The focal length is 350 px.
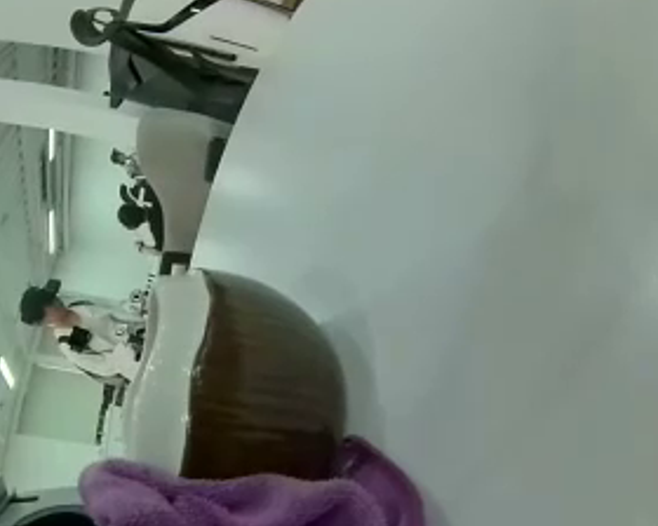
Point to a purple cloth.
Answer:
(243,517)

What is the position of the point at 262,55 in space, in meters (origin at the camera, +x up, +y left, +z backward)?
(1.081, 0.268, -1.824)

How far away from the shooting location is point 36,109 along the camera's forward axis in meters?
1.960

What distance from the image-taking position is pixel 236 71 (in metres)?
1.448

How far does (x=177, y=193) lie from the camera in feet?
3.378

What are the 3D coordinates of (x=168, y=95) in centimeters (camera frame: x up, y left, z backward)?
(95.4, 78.0, -180.4)

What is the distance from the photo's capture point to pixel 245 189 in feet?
0.973

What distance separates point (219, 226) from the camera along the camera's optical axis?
1.131 feet

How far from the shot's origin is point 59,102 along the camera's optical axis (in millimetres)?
2014

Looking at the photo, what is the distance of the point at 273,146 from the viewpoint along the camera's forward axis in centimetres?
26.4

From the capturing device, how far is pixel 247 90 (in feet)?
4.621
